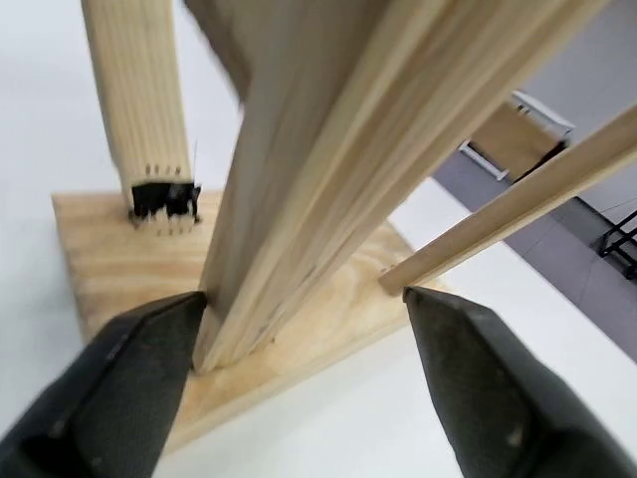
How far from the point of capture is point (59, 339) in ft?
0.46

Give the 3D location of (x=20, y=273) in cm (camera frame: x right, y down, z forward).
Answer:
(-14.7, 0.7, 14.8)

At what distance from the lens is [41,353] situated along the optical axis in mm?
134

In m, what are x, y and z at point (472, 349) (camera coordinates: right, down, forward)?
(0.034, 0.020, 0.065)

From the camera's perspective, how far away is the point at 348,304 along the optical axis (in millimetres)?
211

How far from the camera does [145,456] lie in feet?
0.22

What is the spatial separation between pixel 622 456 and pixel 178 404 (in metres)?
0.09

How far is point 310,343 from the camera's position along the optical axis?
7.04 inches

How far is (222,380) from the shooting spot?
0.14m

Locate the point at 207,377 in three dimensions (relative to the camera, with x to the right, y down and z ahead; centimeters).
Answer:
(-5.1, 5.6, 14.2)

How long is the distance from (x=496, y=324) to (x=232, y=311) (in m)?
0.07

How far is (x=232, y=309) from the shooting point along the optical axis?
0.09m

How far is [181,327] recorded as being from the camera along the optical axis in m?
0.08

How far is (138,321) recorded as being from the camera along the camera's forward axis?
67 millimetres
